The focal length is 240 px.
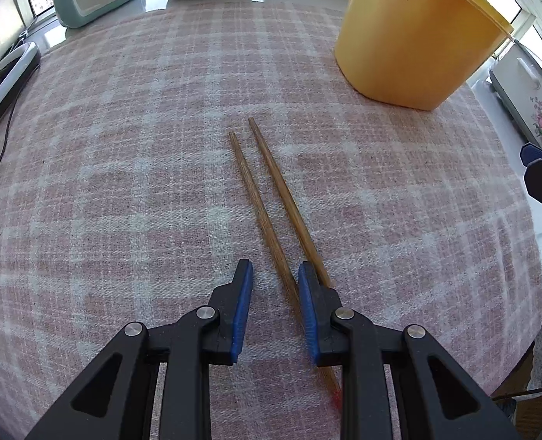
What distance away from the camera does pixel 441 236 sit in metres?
0.152

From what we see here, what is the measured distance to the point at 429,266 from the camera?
0.143 metres

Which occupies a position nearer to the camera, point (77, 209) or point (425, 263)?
point (77, 209)

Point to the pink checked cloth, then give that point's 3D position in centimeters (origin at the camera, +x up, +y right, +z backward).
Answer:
(119,180), at (2.5, -10.0, -13.3)

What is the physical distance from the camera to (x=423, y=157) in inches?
6.82

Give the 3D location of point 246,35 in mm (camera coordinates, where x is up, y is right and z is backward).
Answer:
(190, -26, -193)

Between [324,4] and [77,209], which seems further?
[324,4]

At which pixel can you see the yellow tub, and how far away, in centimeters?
[418,36], 10.5 centimeters

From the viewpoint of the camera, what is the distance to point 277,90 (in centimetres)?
17.2

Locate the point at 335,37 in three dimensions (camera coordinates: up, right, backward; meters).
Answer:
(0.217, 0.077, -0.216)

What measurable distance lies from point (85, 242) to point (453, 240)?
0.269 meters

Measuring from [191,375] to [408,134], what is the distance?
226 millimetres

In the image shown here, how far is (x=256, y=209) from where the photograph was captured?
13.9 cm

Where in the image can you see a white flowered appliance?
(534, 98)

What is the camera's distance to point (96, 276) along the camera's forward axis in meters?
0.113

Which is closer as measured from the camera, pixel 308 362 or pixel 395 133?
pixel 308 362

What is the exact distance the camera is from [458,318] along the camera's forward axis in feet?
0.438

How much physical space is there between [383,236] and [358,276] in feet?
0.107

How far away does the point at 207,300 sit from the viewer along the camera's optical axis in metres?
0.121

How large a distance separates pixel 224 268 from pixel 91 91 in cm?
20.4
